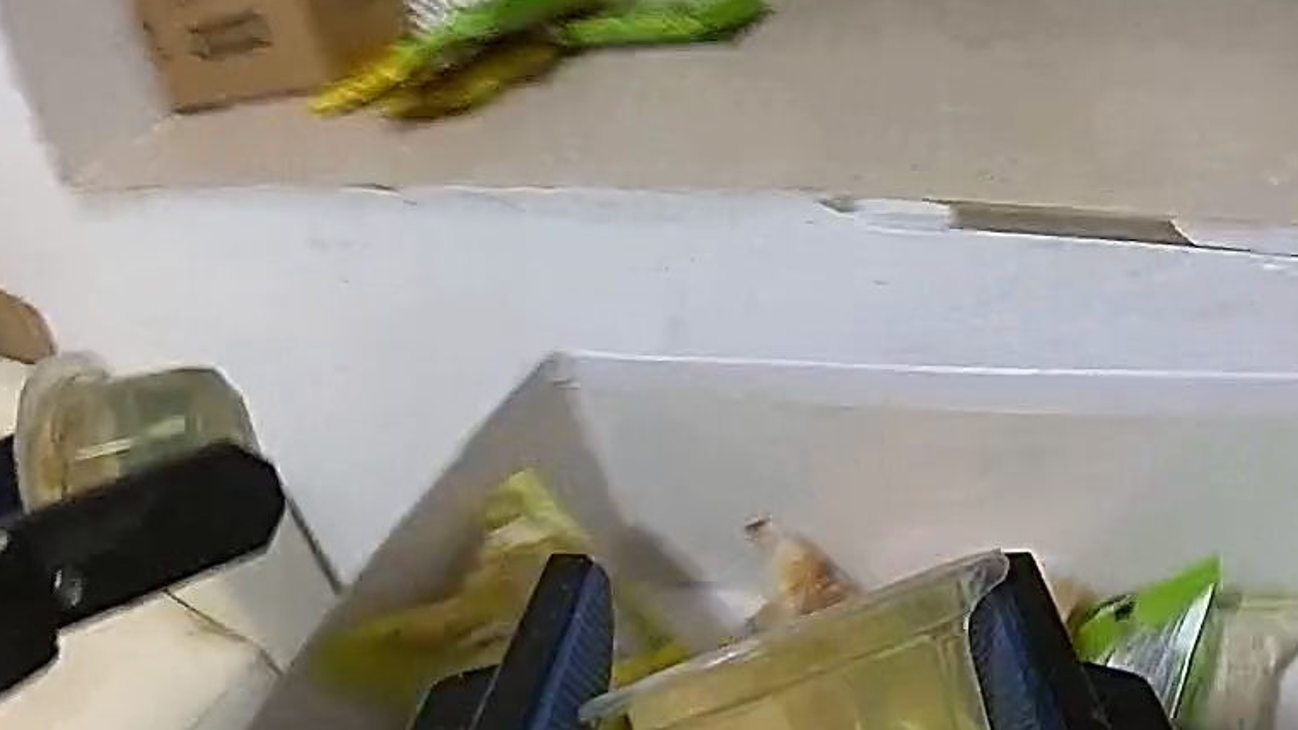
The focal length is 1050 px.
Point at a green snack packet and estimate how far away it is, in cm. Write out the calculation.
Pixel: (718, 14)
Opposite edges: (552, 31), (768, 12)
Span in the image = sqrt((768 - 552)^2 + (31 - 12)^2) = 217 px
Actual span ≈ 13.7 cm
Distance from the camera = focal length * actual span / span in the image = 1050 * 13.7 / 217 = 66.3 cm
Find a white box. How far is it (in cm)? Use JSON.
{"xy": [1117, 477], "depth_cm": 30.9}
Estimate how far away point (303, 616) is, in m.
0.838
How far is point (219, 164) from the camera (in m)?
0.643
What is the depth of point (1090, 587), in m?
0.334
